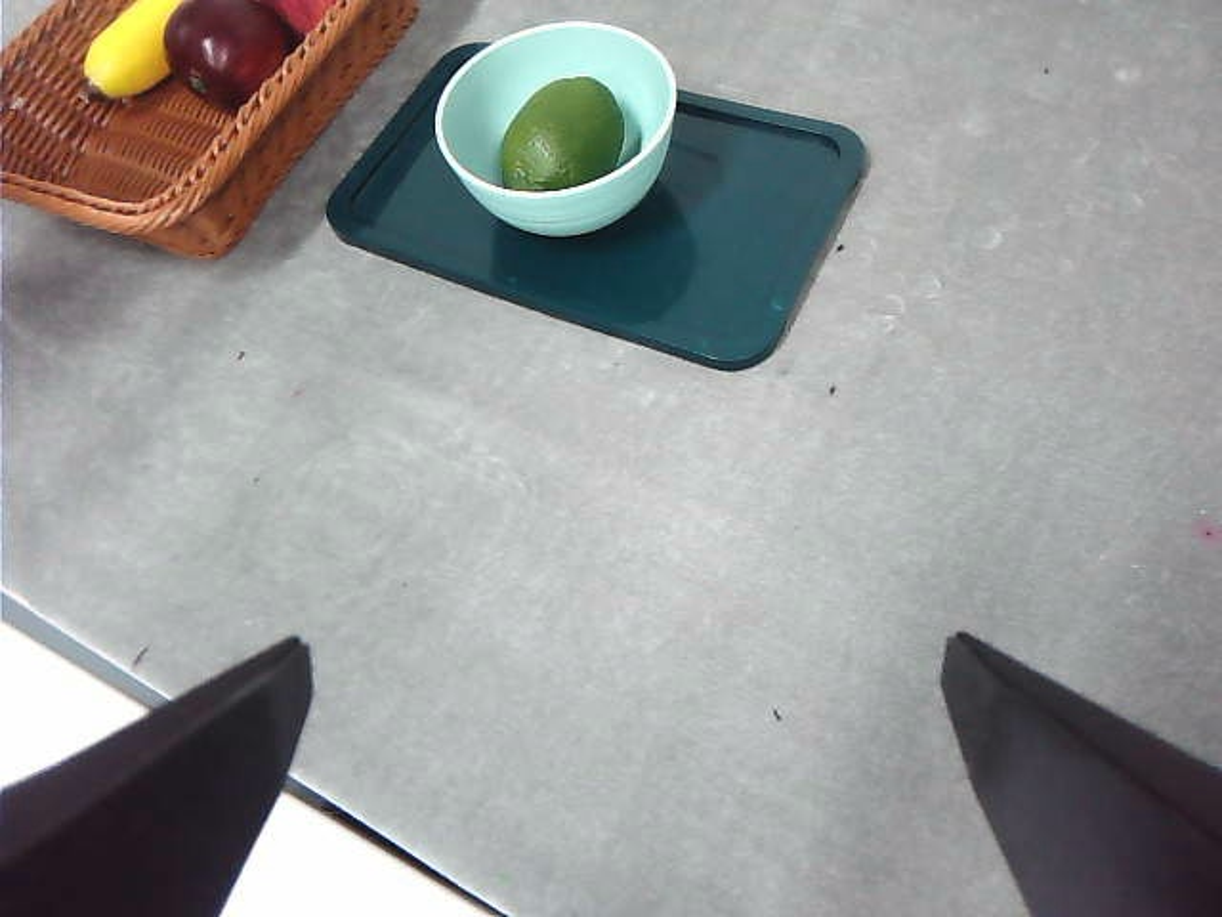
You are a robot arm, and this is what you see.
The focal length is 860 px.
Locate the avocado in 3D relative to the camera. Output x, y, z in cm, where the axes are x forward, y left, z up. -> 40.9, 2.9, 15.2
